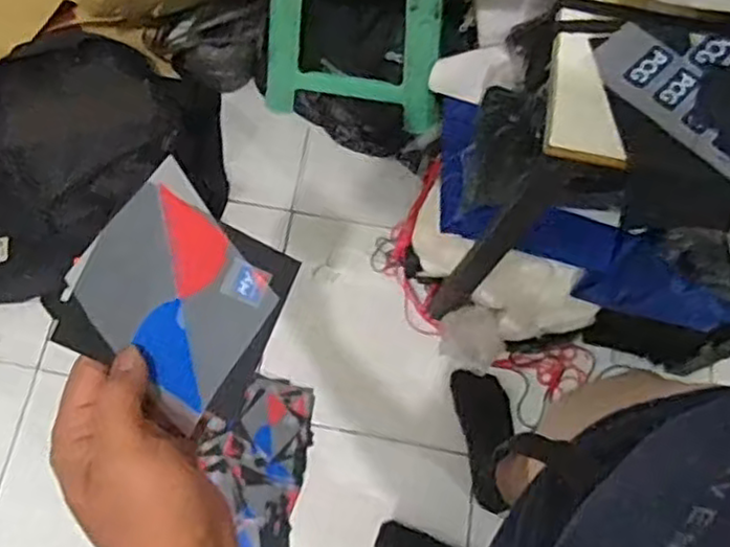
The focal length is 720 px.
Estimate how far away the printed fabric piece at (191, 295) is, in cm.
36.0
